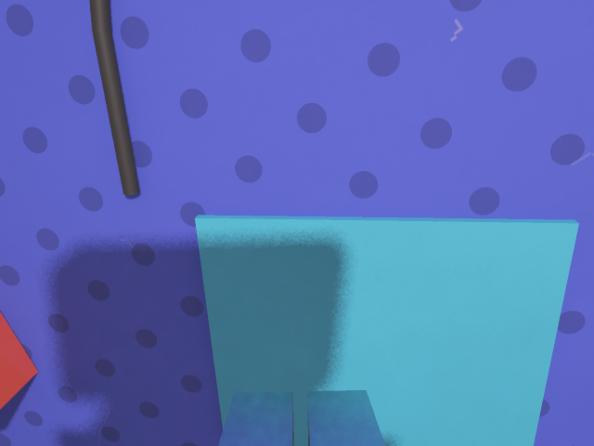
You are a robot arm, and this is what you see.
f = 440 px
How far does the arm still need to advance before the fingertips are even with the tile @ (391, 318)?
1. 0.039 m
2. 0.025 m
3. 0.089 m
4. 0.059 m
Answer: 1
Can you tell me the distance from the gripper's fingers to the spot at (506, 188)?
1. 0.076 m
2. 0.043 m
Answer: 1
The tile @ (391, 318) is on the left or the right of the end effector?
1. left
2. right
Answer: 2
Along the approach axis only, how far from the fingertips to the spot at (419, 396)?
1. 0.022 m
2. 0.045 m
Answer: 2
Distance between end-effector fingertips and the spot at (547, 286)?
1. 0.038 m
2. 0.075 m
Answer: 2
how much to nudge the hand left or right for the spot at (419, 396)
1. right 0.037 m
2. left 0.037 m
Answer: 1
